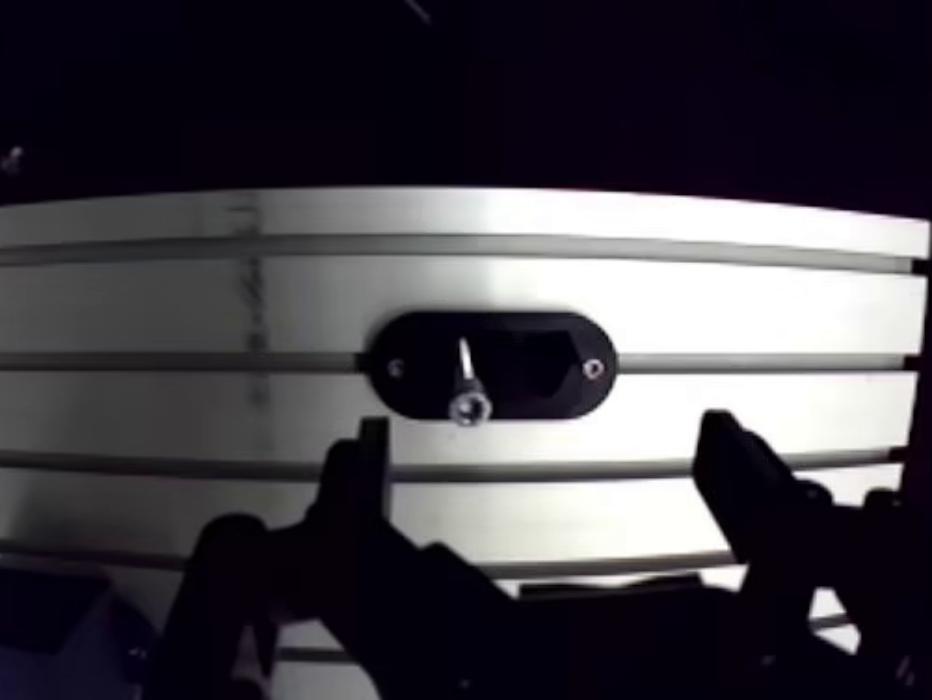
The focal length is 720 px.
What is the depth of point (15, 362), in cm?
30.7
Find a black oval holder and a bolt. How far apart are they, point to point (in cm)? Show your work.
Black oval holder: pixel (540, 354), depth ≈ 28.5 cm
Bolt: pixel (466, 382), depth ≈ 25.7 cm
Difference across the image ≈ 3.3 cm
Depth difference = 28.5 - 25.7 = 2.8 cm
Distance = √(difference across the image² + depth difference²) = √(3.3² + 2.8²) = 4.3 cm
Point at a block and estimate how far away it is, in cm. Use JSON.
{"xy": [19, 622], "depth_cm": 27.7}
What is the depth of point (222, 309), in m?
0.298
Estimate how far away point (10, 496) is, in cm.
31.5
